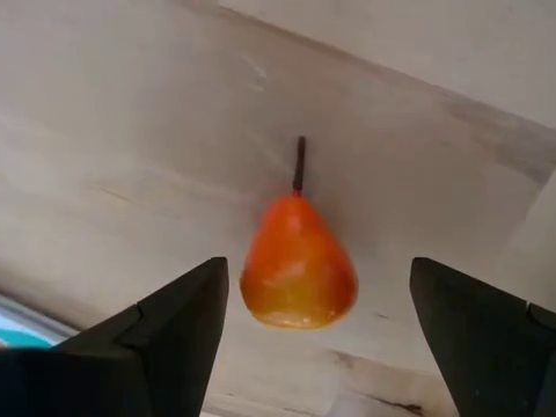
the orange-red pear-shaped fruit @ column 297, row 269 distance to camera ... 9 cm.
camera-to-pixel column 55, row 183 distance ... 11 cm.
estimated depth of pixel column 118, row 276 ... 12 cm.
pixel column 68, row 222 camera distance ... 12 cm.
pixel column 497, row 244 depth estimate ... 11 cm.
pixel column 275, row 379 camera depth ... 14 cm.
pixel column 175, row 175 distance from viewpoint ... 11 cm.
